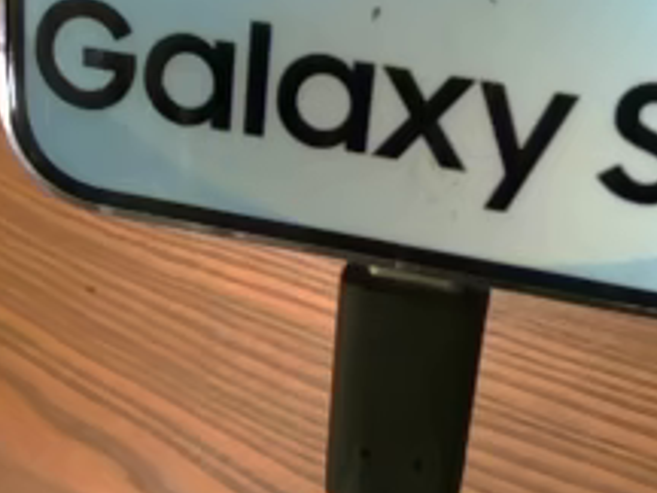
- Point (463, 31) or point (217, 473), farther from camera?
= point (217, 473)
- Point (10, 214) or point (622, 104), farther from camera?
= point (10, 214)
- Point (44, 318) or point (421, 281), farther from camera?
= point (44, 318)
